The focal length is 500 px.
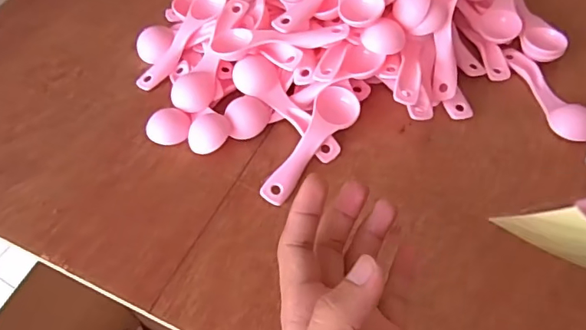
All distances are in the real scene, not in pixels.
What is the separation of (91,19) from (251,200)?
284mm

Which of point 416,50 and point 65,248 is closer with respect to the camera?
point 65,248

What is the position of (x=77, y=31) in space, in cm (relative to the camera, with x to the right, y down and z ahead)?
(-21.8, -13.4, 50.7)

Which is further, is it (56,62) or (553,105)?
(56,62)

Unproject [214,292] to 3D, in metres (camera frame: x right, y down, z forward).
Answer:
(-0.053, 0.086, 0.342)

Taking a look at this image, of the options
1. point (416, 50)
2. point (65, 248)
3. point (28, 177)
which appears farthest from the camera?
point (416, 50)

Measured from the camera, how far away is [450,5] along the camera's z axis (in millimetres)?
424

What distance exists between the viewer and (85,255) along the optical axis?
1.178 ft

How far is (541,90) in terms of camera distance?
1.463ft

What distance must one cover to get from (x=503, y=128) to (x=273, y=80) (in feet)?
0.652

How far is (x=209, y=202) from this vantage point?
385mm

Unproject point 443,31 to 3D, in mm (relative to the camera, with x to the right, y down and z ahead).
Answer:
(128, -114, 427)

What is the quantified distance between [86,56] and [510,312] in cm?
43.1

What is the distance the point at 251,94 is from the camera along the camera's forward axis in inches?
16.72

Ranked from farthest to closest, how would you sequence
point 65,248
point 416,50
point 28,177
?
point 416,50 → point 28,177 → point 65,248

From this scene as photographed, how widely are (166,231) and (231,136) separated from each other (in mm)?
93

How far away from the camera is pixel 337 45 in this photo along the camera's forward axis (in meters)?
0.424

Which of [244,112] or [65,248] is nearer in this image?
[65,248]

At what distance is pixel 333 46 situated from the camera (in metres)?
0.424

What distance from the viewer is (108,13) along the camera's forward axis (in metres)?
0.526

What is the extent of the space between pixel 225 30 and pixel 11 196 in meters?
0.220

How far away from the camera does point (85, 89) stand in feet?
1.520

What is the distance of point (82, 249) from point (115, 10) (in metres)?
0.282
